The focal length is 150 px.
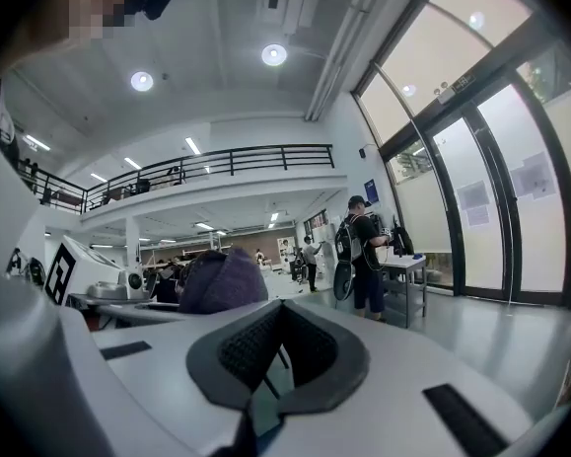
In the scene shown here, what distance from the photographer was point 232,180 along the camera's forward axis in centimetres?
299.2

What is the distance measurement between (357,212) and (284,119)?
380.5cm

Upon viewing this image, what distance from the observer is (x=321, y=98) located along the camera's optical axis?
3.12 meters

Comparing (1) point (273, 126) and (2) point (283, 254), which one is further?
(2) point (283, 254)

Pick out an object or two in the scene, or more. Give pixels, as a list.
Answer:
- cloth (221,280)

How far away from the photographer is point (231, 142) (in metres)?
3.48

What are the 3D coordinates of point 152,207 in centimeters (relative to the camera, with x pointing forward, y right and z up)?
(272.6, -303.1, 47.7)

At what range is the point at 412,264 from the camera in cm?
132.1

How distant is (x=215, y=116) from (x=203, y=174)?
6.114ft

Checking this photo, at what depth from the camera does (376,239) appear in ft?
4.71

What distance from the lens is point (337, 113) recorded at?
3143 millimetres

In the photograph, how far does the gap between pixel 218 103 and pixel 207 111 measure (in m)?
0.38

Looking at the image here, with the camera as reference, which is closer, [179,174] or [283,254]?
[179,174]

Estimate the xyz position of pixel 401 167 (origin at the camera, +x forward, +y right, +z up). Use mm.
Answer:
(2185, 2101, 1111)

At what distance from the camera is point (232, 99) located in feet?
10.63

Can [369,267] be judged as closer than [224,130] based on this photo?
Yes

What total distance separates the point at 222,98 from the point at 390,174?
14.983 ft

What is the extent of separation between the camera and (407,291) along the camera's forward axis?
4.253ft
